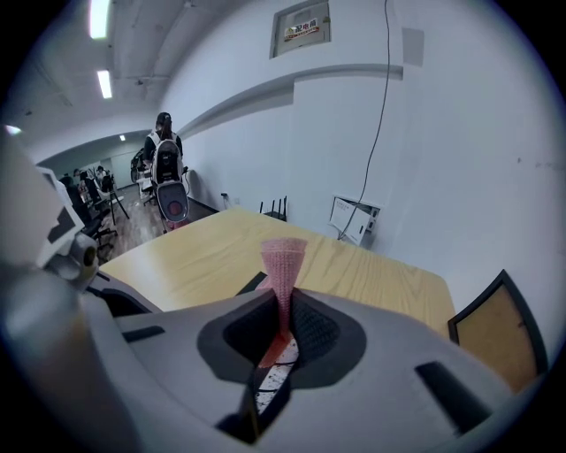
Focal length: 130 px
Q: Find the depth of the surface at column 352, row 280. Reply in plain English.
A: Somewhere near 0.193 meters.
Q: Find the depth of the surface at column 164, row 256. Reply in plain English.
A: Somewhere near 0.215 meters.
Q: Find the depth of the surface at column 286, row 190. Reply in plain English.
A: Somewhere near 1.168 meters.
